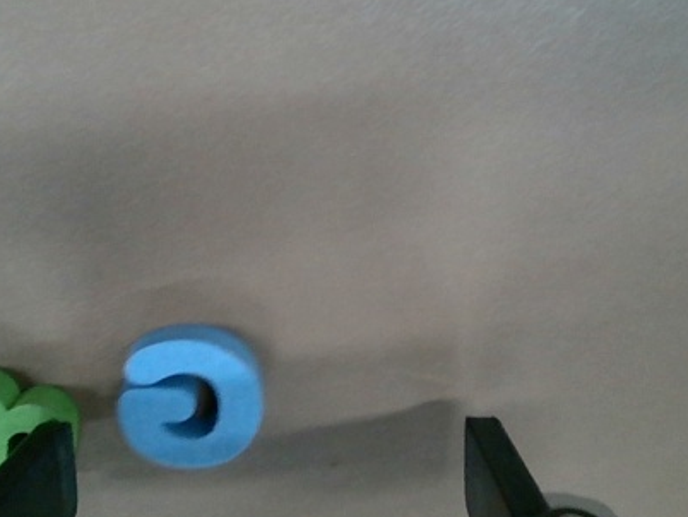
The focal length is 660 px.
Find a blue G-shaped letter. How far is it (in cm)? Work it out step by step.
Pixel: (190, 413)
Edges: (190, 324), (190, 468)
Span in pixels = 468 - 324 = 144 px
Real span ≈ 3.2 cm
Distance from the camera = focal length * real span / span in pixels = 660 * 3.2 / 144 = 14.7 cm
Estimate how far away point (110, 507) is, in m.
0.16
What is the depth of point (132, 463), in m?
0.15
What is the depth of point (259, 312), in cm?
14.7
